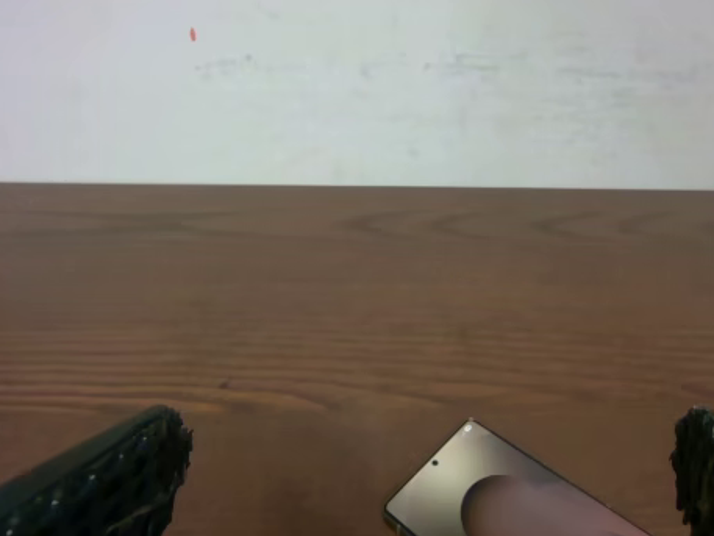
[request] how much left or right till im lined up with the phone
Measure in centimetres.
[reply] 2.5 cm right.
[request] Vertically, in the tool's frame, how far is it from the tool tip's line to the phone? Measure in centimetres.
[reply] Should be 15.3 cm down.
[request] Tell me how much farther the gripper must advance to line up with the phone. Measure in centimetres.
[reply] 11.1 cm from the fingertips.
